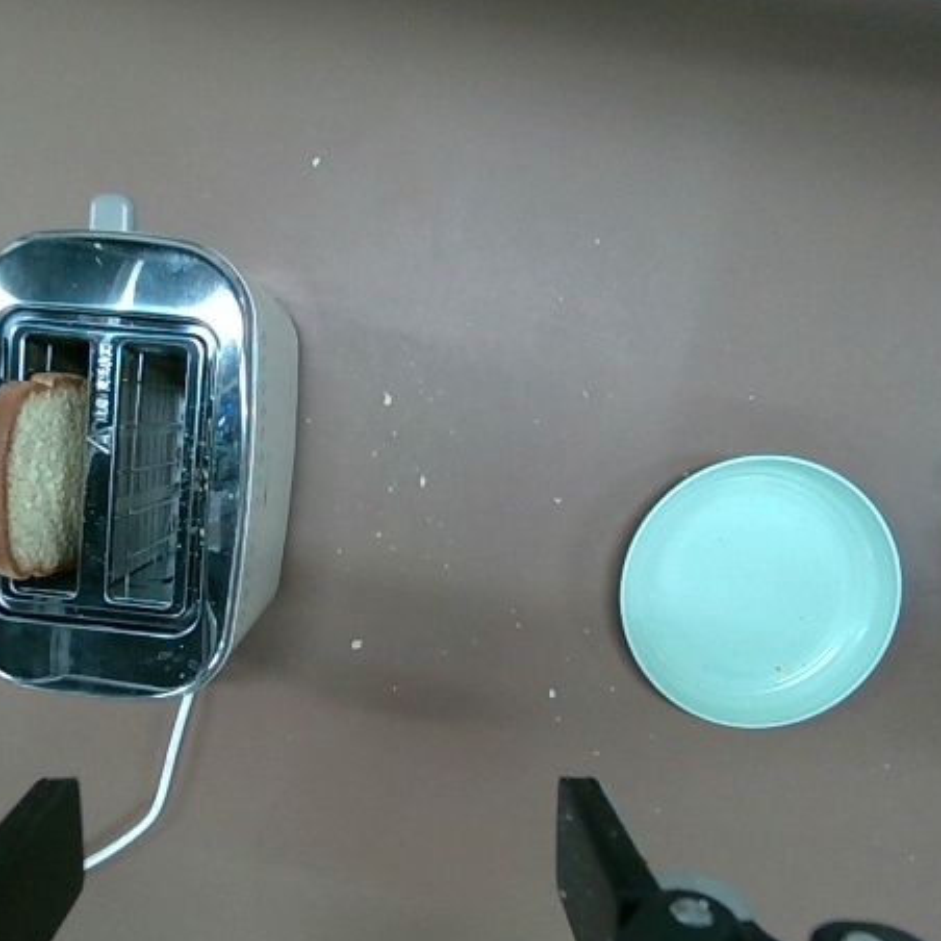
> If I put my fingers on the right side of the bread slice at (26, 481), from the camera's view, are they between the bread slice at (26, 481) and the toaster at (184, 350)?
yes
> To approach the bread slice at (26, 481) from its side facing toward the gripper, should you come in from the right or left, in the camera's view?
right
